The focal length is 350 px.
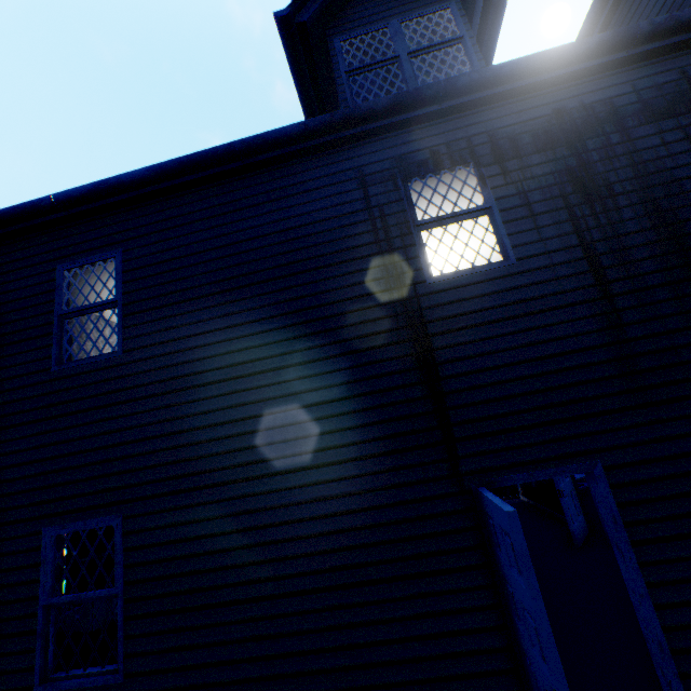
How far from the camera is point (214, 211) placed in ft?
15.9

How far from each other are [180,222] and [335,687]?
223 inches

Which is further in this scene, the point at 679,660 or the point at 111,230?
the point at 111,230

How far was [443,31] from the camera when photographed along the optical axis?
19.3 feet

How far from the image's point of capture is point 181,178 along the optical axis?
191 inches

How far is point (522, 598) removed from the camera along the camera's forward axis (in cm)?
253

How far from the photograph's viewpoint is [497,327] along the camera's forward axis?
3.84 metres

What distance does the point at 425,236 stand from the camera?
7.33 metres

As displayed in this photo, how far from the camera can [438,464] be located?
11.8 ft

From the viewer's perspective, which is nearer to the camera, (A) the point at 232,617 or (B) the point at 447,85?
(A) the point at 232,617

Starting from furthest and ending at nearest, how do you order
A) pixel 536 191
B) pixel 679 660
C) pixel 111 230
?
1. pixel 111 230
2. pixel 536 191
3. pixel 679 660

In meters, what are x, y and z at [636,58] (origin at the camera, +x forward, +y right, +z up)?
(4.30, 3.62, 3.57)

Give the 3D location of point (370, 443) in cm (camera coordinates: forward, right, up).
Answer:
(374, 27, -106)

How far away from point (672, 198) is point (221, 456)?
5878 millimetres

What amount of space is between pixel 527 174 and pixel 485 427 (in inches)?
123

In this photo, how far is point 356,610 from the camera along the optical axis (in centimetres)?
337

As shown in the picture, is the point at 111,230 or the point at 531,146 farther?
the point at 111,230

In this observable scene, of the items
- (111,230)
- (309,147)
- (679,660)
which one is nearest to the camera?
(679,660)

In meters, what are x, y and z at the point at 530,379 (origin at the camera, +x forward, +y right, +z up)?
(3.65, 1.96, -0.36)

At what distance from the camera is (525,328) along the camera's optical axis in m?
3.79

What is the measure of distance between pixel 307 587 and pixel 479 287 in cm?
370

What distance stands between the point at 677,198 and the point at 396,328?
346 cm

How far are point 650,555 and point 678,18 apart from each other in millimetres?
5802
